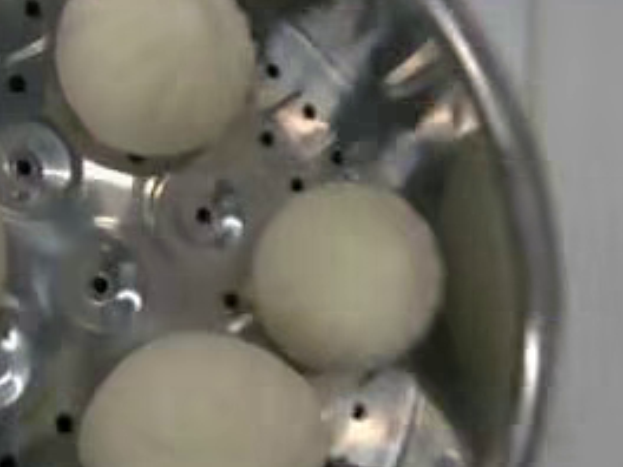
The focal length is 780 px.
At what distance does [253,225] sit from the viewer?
31.4cm

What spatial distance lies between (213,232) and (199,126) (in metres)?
0.043

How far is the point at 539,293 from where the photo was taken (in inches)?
11.06

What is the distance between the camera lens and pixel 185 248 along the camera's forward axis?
0.299 meters

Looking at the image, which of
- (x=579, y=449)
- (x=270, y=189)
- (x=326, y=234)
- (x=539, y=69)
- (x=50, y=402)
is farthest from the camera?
(x=539, y=69)

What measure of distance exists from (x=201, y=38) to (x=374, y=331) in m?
0.119

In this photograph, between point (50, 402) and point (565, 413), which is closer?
point (50, 402)

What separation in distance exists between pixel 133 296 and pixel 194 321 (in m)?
0.025

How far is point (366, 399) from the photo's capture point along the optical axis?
0.986 ft

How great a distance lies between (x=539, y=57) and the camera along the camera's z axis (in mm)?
601

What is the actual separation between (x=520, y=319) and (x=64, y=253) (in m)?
0.162

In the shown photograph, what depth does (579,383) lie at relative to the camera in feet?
1.717

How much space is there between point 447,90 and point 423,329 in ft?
0.297

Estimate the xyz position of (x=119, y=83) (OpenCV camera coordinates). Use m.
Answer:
(-0.067, -0.052, 0.269)

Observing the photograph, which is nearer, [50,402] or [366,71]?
[50,402]

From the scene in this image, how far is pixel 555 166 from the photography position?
1.878ft

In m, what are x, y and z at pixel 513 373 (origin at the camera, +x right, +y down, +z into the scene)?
(0.066, 0.048, 0.274)

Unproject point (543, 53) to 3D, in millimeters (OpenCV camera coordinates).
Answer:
(160, -126, 603)

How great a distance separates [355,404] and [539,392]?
67 mm

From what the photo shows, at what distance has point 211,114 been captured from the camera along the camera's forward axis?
0.936ft

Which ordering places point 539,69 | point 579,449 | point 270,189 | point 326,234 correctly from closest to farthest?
point 326,234 → point 270,189 → point 579,449 → point 539,69

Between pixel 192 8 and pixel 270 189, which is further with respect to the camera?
pixel 270 189

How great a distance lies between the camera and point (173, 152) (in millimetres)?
295
